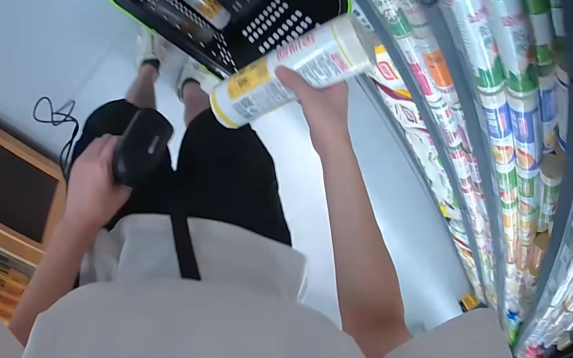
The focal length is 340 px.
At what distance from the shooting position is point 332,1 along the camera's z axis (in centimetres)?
77.9

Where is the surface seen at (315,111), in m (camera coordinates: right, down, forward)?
(0.037, -0.084, 0.423)

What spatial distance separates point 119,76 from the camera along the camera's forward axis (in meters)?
0.979

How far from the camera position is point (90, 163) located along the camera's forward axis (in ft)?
1.230

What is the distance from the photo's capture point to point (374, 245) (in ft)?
1.343

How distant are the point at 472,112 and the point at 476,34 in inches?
9.20

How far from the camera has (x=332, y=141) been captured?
427 millimetres

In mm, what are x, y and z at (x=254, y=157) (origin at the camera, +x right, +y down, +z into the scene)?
(-64, -44, 690)

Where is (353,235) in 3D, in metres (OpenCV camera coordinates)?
(0.083, 0.069, 0.415)

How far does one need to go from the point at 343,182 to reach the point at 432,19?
35.3cm

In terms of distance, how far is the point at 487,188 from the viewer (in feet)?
2.964

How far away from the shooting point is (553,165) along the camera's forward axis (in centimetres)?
62.2

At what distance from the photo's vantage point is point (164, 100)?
102.1cm

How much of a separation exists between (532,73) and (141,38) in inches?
41.34

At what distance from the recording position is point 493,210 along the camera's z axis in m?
0.976
